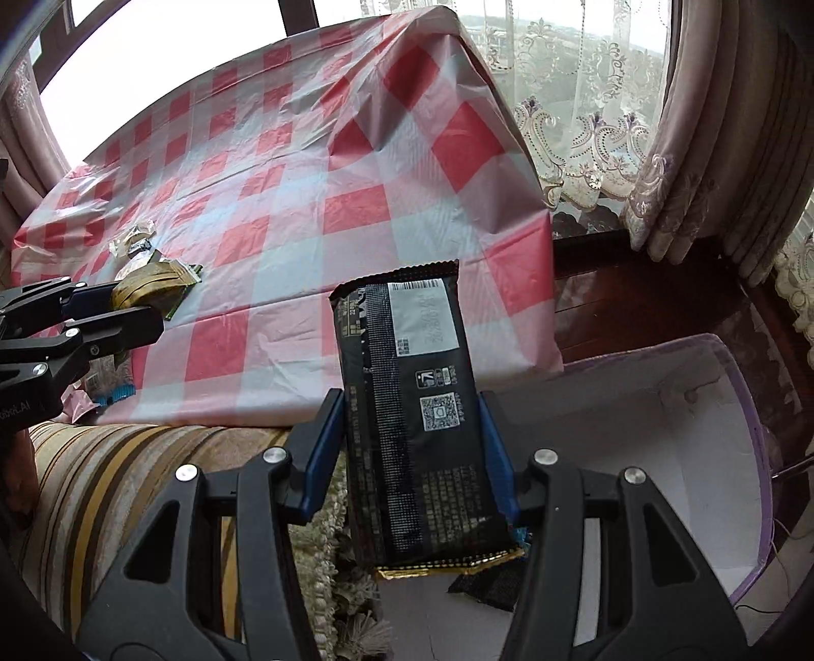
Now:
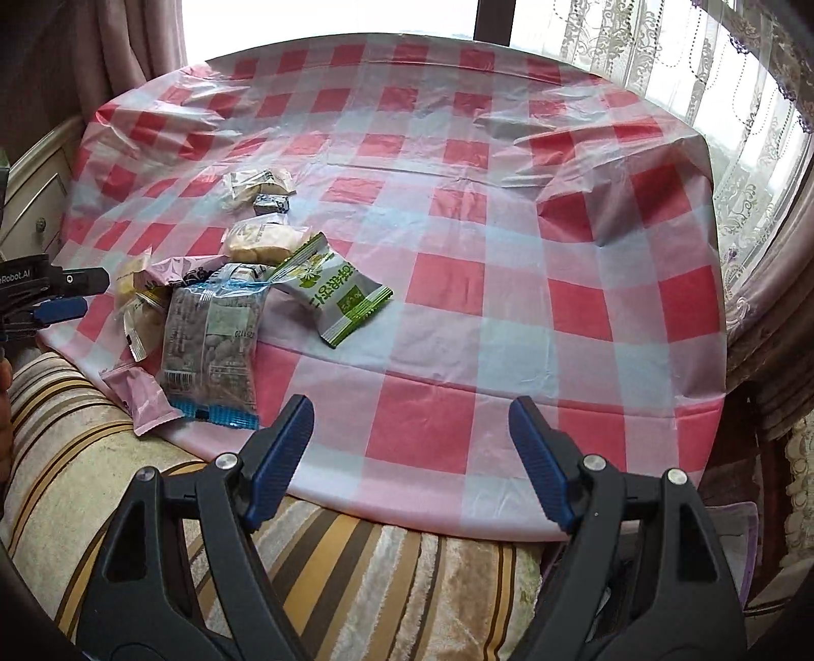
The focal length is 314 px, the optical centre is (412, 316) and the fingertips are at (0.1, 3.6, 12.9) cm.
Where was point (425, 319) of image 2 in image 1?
[223, 273]
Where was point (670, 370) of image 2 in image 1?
[467, 218]
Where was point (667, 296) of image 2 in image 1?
[441, 154]
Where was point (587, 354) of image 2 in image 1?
[358, 240]
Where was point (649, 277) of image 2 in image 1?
[423, 148]
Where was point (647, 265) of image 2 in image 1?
[419, 140]
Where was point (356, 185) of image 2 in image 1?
[193, 205]
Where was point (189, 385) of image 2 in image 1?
[98, 383]
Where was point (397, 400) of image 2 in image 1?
[200, 336]
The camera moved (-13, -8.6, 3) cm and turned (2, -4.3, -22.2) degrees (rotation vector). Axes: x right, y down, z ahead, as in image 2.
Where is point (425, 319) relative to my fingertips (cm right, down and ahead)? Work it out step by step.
In image 1: (223, 273)
Lens distortion: too large to triangulate
Estimated depth ~ 21.5 cm
Right of the camera = (x - centre x) * depth / focal length = (425 - 412) * 21.5 / 314 = 0.9 cm
Down from the camera = (y - centre y) * depth / focal length = (319 - 316) * 21.5 / 314 = 0.2 cm
Offset = (right, down, depth) - fingertips = (0.9, 0.2, 21.5) - (0.1, 3.6, 12.9) = (0.8, -3.4, 8.6) cm
Between the fingers? no
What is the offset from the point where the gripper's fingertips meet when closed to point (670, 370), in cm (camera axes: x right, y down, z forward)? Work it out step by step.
In image 1: (467, 218)
Lens distortion: too large to triangulate
Estimated depth ~ 18.8 cm
Right of the camera ~ 21.0 cm
Down from the camera ~ 4.5 cm
Offset = (right, down, depth) - fingertips = (21.0, 4.5, 18.8) - (0.1, 3.6, 12.9) = (20.9, 0.9, 5.9) cm
Between the fingers? no
